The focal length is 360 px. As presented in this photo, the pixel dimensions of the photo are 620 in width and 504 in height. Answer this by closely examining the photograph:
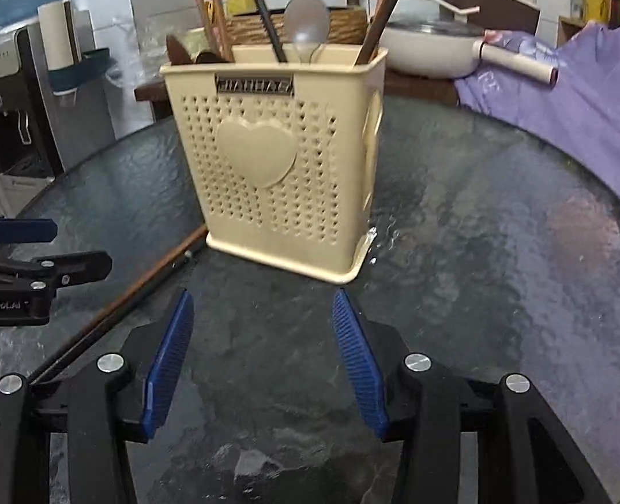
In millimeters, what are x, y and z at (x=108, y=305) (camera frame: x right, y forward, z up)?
(-156, 245, -47)

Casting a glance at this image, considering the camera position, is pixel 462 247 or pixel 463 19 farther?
pixel 463 19

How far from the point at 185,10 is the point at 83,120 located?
50.5cm

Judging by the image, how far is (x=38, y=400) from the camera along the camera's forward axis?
62mm

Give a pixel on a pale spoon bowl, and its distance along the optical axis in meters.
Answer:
(307, 22), 0.203 meters

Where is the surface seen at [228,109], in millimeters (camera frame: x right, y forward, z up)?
(-49, 202, 87)

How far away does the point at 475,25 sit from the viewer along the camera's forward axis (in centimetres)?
65.3

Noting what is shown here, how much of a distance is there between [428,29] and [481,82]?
6.52 inches

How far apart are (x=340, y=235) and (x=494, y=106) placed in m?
0.606

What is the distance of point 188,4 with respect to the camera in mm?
922

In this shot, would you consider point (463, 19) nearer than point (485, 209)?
No

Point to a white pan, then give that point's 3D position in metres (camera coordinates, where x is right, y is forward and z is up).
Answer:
(428, 46), at (0.262, 0.617, 0.409)

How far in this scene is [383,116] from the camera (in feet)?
1.746

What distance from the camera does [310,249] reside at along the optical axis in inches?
10.20

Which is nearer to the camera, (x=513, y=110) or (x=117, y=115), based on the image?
(x=513, y=110)

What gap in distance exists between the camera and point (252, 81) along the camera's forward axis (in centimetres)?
18.4

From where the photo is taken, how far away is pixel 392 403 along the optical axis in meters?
0.075

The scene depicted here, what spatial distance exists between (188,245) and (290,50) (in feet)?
0.599

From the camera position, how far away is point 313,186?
21.9cm
